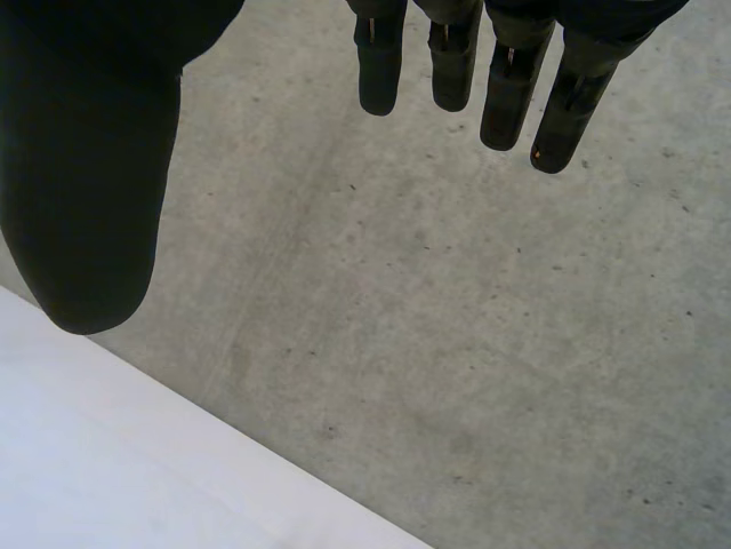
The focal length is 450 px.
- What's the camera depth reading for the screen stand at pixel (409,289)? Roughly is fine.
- not in frame
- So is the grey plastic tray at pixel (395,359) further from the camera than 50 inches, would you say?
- can't see any grey plastic tray
- Does this frame include the white table?
- yep
